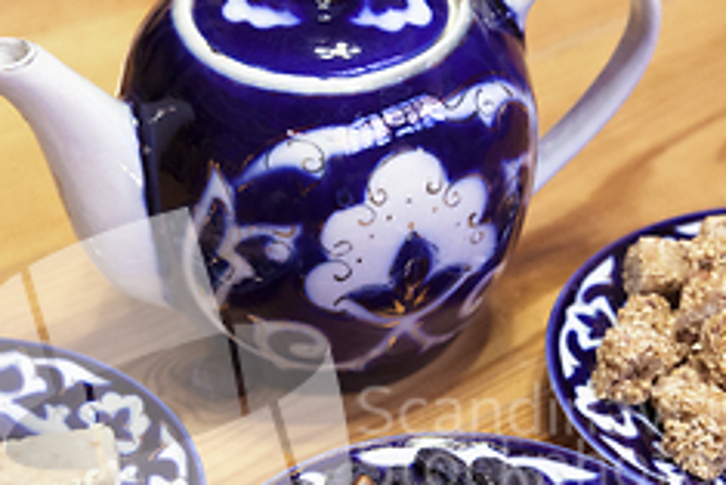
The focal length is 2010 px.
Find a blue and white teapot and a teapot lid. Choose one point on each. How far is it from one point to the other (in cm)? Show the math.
Blue and white teapot: at (319, 134), depth ≈ 59.2 cm
Teapot lid: at (322, 7), depth ≈ 60.2 cm
Gap in the image plane ≈ 3.9 cm
Depth gap = 60.2 - 59.2 = 1.0 cm
Total distance = √(gap in the image plane² + depth gap²) = √(3.9² + 1.0²) = 4.0 cm
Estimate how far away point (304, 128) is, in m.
0.59
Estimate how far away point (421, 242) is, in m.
0.62
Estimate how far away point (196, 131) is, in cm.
60.3
